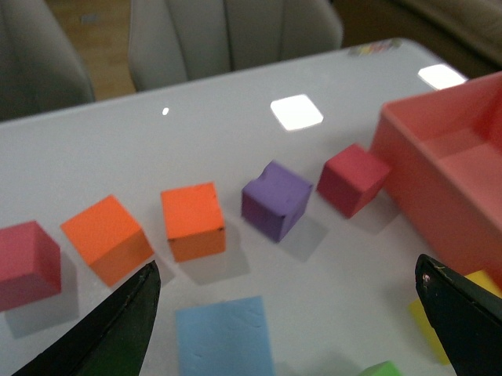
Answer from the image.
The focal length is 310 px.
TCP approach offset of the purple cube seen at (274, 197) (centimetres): 21.5
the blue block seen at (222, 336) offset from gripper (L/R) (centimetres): left 2.8
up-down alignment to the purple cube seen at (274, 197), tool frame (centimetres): down 10.6
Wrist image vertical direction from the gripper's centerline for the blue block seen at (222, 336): down
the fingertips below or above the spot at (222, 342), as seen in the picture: above
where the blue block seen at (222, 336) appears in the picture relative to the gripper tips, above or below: below
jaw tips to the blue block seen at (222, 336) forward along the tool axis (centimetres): 5.3
